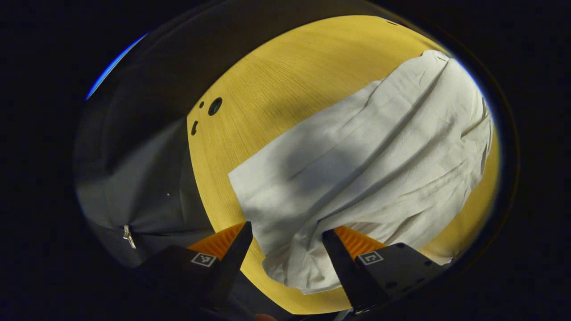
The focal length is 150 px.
(1) camera to the white trousers at <357, 156> distance pls
A: 20.6 cm B: 51.7 cm C: 13.0 cm D: 32.6 cm
Solution: C
(2) Give the 3D distance separating the yellow wooden table at <285, 72> and the white trousers at <357, 156>.
A: 20.1 cm B: 10.9 cm C: 36.9 cm
Solution: A
(3) How far back from the lens is the yellow wooden table at <285, 72>?
A: 36.5 cm B: 20.3 cm
Solution: B
